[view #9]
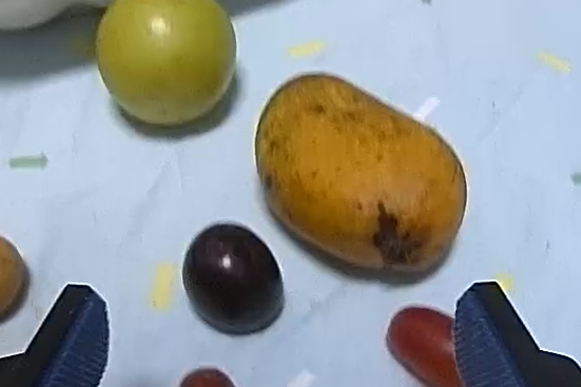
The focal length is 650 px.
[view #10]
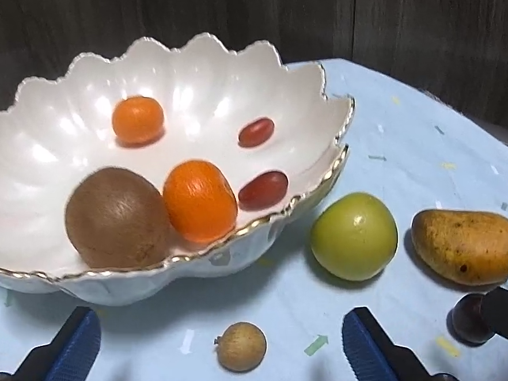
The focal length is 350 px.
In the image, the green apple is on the right.
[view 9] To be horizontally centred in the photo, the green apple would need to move right.
